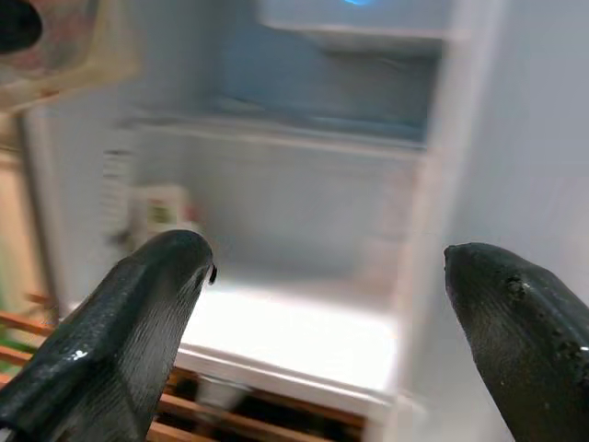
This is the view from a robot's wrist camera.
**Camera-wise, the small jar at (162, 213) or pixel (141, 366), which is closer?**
Pixel (141, 366).

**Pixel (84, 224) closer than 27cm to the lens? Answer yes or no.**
No.

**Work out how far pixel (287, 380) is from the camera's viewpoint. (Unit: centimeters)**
34.0cm.

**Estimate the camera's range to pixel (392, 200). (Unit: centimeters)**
45.5cm.

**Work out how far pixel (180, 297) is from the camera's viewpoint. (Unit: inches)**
3.3in.

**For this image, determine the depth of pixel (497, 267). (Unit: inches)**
3.1in.

